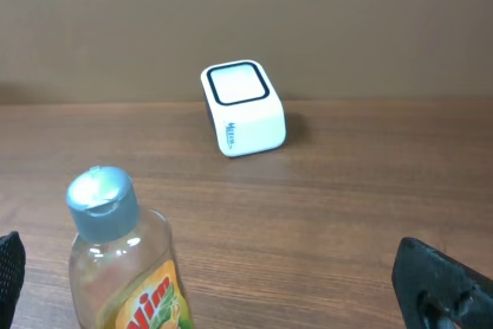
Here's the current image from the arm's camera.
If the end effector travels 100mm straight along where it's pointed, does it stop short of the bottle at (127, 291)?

No

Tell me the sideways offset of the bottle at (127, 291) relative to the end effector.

40mm left

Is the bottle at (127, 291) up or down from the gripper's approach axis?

Down

